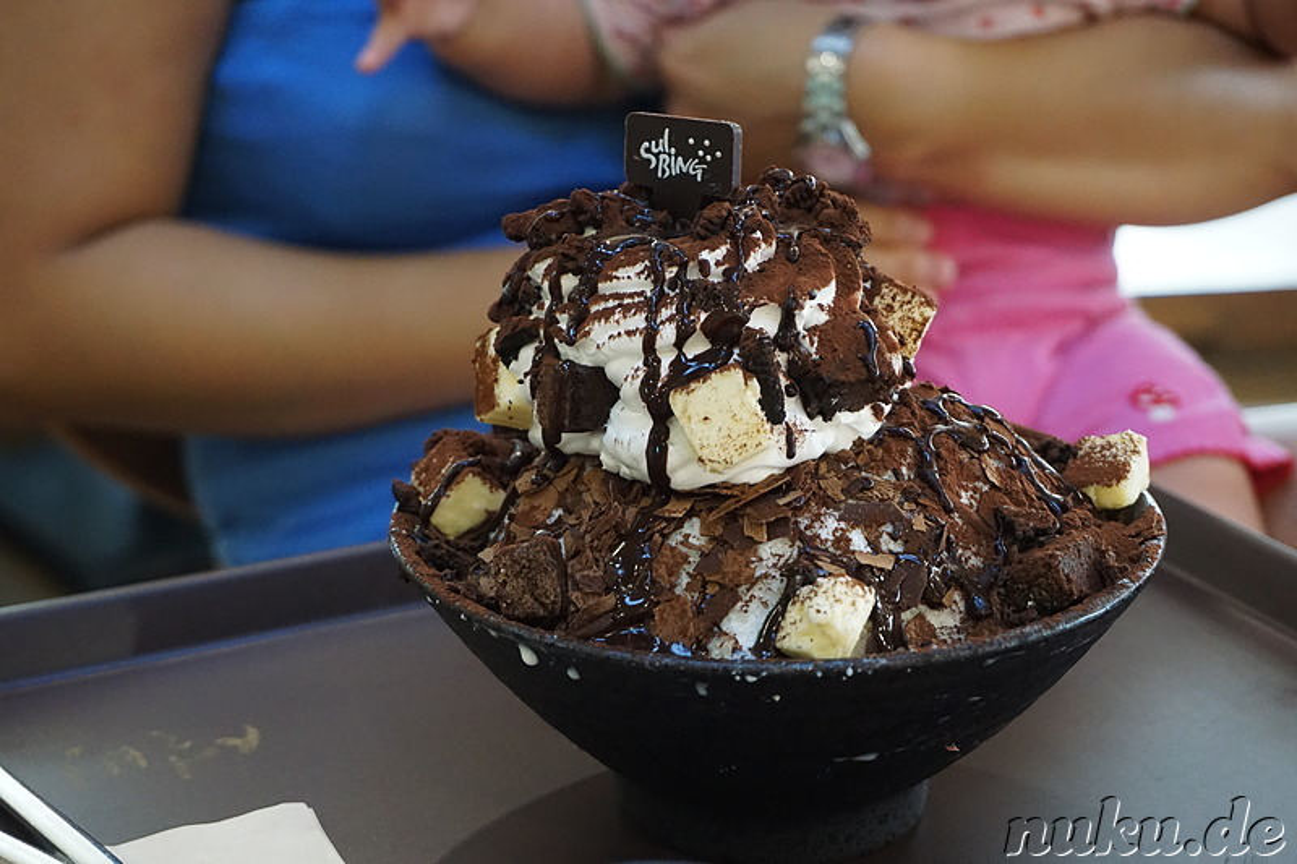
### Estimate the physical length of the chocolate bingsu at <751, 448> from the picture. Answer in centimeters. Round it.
I'd guess 17 centimeters.

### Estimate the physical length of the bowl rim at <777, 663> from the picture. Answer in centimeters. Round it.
I'd guess 16 centimeters.

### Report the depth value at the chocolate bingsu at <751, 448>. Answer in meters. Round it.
The chocolate bingsu at <751, 448> sits about 0.45 meters away.

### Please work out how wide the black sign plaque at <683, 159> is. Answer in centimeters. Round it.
I'd say 3 centimeters.

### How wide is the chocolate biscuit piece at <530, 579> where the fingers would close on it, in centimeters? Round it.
About 2 centimeters, judging by the image.

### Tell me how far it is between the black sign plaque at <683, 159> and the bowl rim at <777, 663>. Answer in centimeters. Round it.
They're about 14 centimeters apart.

